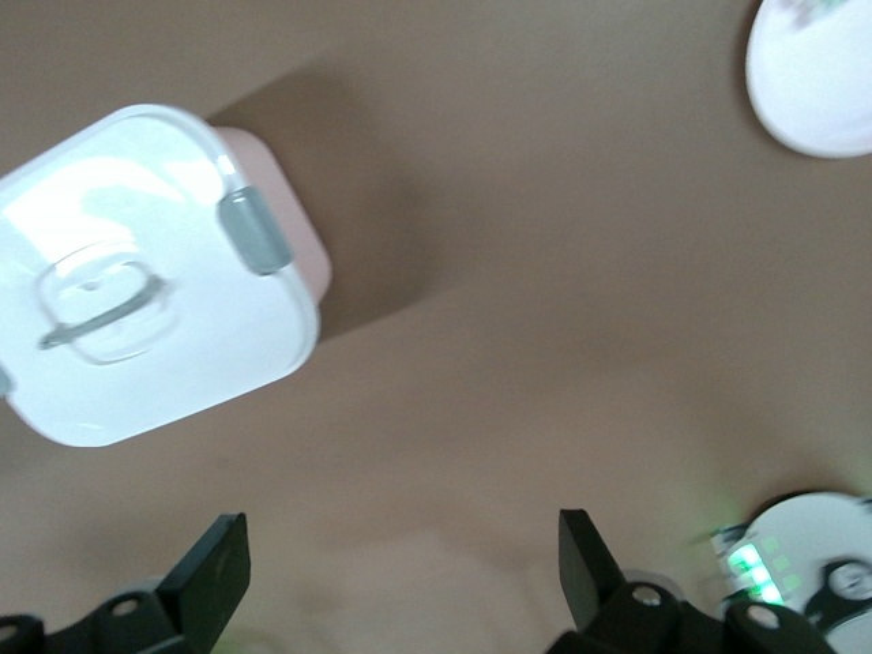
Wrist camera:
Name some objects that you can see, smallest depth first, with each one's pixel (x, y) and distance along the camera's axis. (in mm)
white plastic food container: [146, 284]; 441 mm
white plate: [810, 61]; 442 mm

